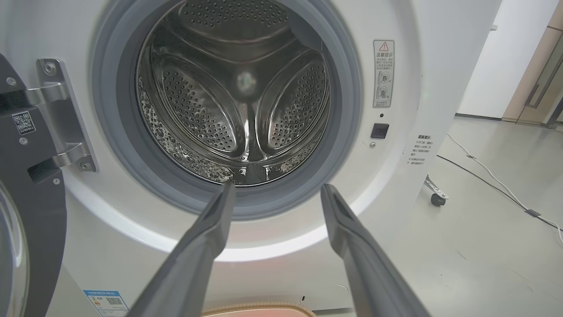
What's the camera's distance to the surface at (x=281, y=230)? Report lengths in cm.
=> ~34.8 cm
What is the depth value of the surface at (x=70, y=35)? Report lengths in cm.
=> ~20.4 cm
What is the depth separation between the surface at (x=124, y=38) and the surface at (x=516, y=136), the farther of the two? Report lengths in cm.
=> ~190.6 cm
When you look at this picture and think about how far things are from the camera, which would you say is nearer, the surface at (x=358, y=197) or the surface at (x=453, y=295)?
=> The surface at (x=358, y=197)
What is the distance between the camera and the surface at (x=428, y=198)? Report lengths in cm.
=> ~100.5 cm
How far does the surface at (x=70, y=35) sit from the surface at (x=281, y=230)? Report lengths in cm.
=> ~34.9 cm
